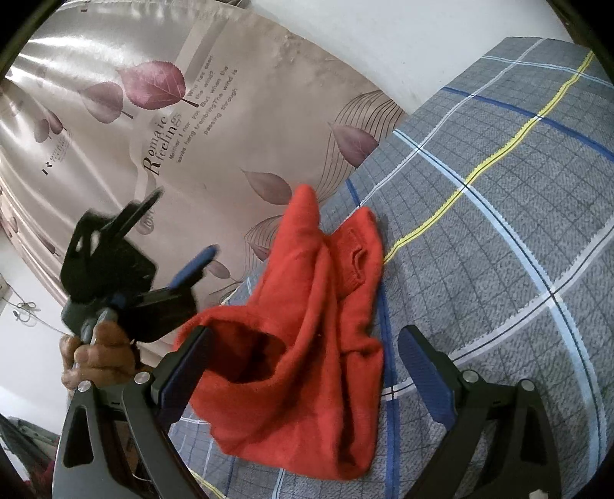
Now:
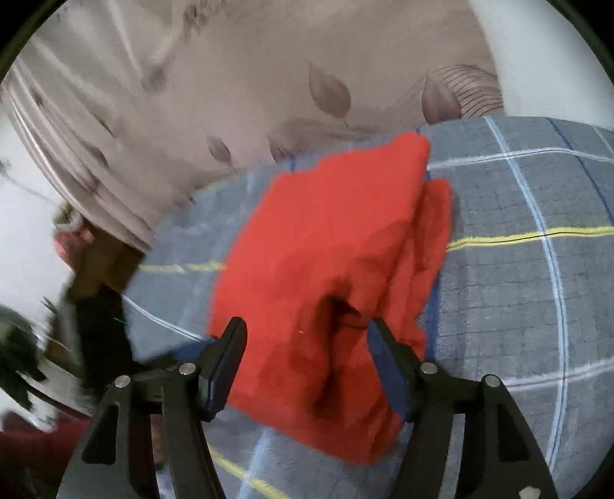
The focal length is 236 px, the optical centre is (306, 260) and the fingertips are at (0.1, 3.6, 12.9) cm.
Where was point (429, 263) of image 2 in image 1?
[362, 279]
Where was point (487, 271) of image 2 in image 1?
[420, 257]
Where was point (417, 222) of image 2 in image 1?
[342, 251]
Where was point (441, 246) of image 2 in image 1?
[373, 261]
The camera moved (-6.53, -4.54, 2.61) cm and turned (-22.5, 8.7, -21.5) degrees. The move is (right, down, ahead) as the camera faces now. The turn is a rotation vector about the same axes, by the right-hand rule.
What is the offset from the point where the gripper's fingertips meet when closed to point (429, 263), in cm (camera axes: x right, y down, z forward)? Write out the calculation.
In image 1: (362, 279)
Lens distortion: too large to triangulate
Depth ≈ 15.0 cm
Right of the camera ≈ 8.6 cm
Down from the camera ≈ 0.2 cm
From the fingertips = (right, down, depth) − fingertips = (8.6, 0.2, 15.0) − (0.1, 3.6, 12.9) = (8.5, -3.4, 2.1) cm
If I closed now, would that point be between the fingertips? no
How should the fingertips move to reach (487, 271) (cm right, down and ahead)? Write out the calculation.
In image 1: (420, 257)
Lens distortion: too large to triangulate
Depth ≈ 13.4 cm
Right of the camera ≈ 13.1 cm
Down from the camera ≈ 0.8 cm
From the fingertips = (right, down, depth) − fingertips = (13.1, 0.8, 13.4) − (0.1, 3.6, 12.9) = (13.0, -2.8, 0.5) cm
If I closed now, would that point be between the fingertips? no
